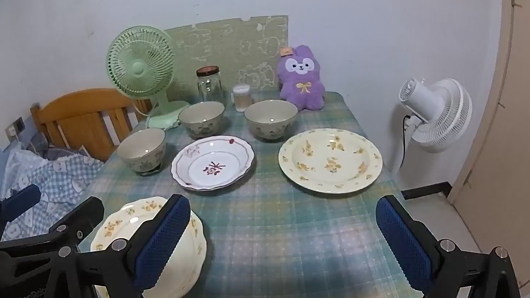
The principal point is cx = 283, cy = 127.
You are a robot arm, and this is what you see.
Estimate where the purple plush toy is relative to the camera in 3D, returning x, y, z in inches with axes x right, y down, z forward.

(1.9, -7.2, 25.7)

